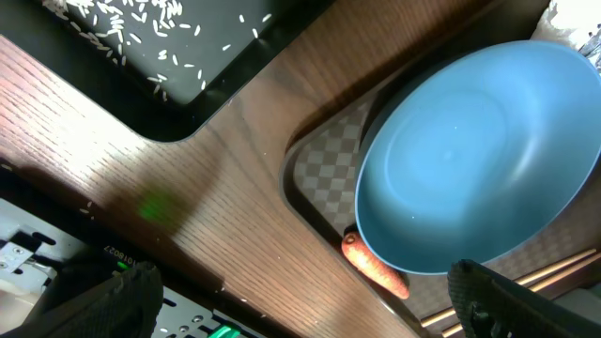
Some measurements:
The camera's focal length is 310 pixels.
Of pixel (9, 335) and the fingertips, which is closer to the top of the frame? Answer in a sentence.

The fingertips are closer to the top edge than pixel (9, 335).

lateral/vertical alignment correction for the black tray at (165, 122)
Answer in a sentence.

To center the black tray at (165, 122) on the tool axis, the gripper moves 8.8cm to the left and 1.3cm up.

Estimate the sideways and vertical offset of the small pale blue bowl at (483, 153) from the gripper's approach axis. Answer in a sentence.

To line the gripper up with the small pale blue bowl at (483, 153) in its own frame, it should move 16.3cm to the right and 3.4cm down.

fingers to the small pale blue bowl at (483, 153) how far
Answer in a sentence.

The Euclidean distance from the gripper fingertips to the small pale blue bowl at (483, 153) is 24.6cm.

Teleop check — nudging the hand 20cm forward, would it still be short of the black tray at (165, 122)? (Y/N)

N

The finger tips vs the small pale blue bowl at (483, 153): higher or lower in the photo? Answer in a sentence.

The finger tips are lower in the photo.

